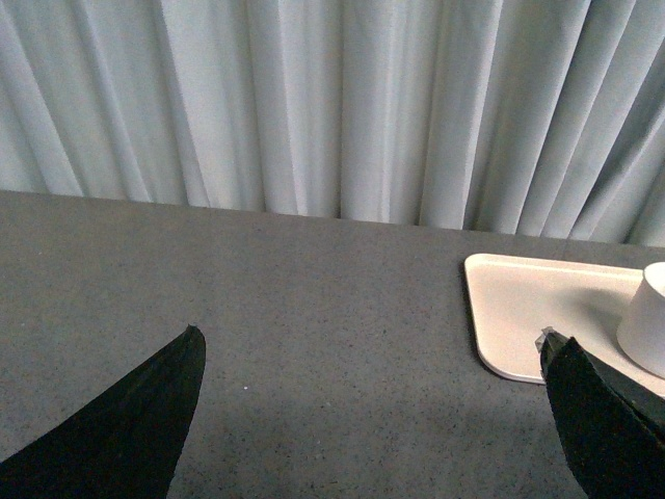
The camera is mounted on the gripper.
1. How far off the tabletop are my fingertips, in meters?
Roughly 0.232 m.
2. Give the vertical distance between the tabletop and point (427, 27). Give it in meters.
Roughly 0.291 m.
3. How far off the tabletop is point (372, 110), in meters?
Roughly 0.186 m.
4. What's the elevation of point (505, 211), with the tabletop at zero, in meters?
Roughly 0.043 m.
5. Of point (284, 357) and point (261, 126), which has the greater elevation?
Point (261, 126).
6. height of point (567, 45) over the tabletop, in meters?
Roughly 0.278 m.
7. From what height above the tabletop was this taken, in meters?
Roughly 0.301 m.
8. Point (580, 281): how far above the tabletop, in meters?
Roughly 0.000 m.
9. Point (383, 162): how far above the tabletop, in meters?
Roughly 0.107 m.
